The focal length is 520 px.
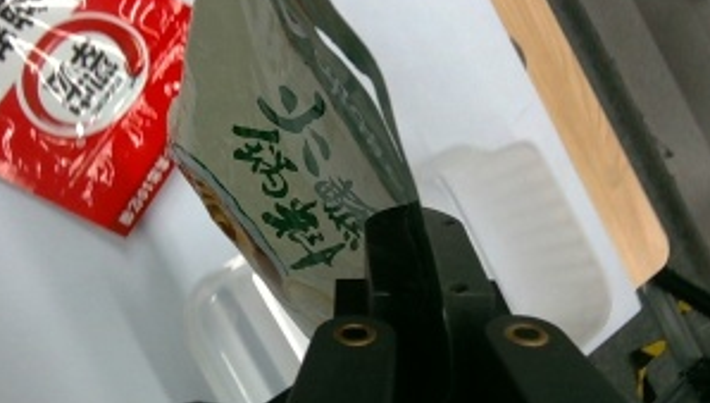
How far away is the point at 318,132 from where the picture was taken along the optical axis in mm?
121

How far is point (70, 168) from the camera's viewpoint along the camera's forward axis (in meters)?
0.300

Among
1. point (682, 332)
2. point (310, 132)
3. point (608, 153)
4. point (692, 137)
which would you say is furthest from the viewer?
point (692, 137)

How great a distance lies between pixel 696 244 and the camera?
137.4 centimetres

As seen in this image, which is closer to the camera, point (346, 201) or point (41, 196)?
point (346, 201)

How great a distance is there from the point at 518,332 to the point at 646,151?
1.519m

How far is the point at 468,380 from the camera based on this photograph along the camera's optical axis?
76mm

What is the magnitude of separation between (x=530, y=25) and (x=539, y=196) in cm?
22.4

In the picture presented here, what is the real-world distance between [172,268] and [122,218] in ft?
0.135

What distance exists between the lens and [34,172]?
294 mm

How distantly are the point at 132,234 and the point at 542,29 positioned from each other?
411 millimetres

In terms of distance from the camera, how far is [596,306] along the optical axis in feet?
1.115

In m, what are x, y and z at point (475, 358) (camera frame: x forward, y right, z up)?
(0.075, 0.018, -0.023)

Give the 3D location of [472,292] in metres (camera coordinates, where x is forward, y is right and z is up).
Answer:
(0.081, 0.019, -0.014)

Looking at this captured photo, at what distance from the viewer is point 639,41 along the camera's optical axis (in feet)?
4.771

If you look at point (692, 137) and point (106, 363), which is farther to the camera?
point (692, 137)

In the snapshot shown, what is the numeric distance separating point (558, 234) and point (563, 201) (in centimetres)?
2.8

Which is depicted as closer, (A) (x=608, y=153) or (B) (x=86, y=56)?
(B) (x=86, y=56)

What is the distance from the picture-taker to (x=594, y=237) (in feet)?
1.470

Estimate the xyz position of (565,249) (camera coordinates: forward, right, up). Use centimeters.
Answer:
(35.5, 14.6, -3.3)

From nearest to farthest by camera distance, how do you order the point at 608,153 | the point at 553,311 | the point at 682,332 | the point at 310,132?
the point at 310,132, the point at 553,311, the point at 608,153, the point at 682,332

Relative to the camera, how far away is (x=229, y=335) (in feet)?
1.044

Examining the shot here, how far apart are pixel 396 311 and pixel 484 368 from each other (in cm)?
1.8
